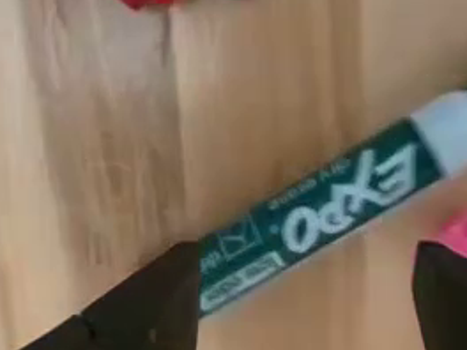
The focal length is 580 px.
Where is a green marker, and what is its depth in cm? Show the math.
Location: (398, 193)
Opposite edges: (377, 134), (412, 195)
Apparent size = √((412 − 377)² + (195 − 134)²) = 70 px
True size ≈ 1.5 cm
Depth = focal length × true size / apparent size = 580 × 1.5 / 70 = 12.4 cm
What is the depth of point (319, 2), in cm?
12.9
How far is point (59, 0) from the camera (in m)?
0.132
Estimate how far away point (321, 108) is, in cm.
13.5
